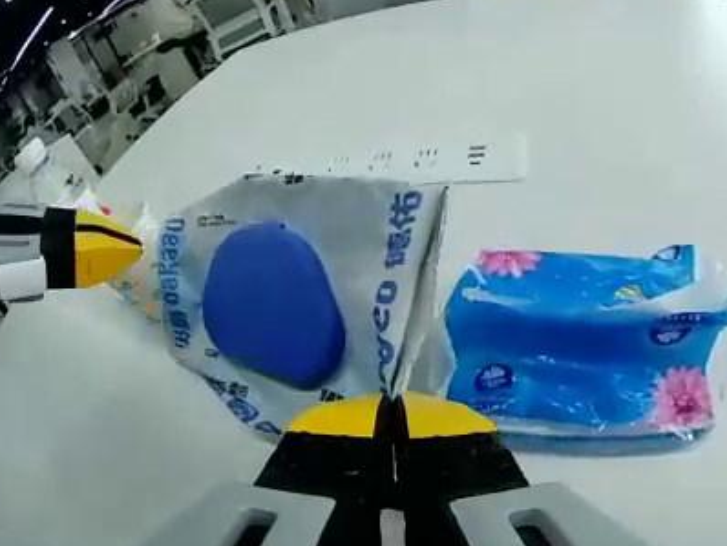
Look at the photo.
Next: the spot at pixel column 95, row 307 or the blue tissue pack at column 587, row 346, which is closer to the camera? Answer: The blue tissue pack at column 587, row 346.
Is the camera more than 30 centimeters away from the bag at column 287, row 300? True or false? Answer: False.
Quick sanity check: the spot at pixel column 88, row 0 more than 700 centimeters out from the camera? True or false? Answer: False.
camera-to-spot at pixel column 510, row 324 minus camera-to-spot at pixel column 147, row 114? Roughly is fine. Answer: -324 centimeters.
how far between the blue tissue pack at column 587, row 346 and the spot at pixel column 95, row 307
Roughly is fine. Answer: 45 centimeters.
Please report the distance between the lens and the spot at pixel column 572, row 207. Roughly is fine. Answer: 25 centimeters.
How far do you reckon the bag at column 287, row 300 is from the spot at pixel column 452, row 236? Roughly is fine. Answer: 14 centimeters.
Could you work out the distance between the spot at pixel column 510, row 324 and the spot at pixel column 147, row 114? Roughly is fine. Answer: 436 centimeters.
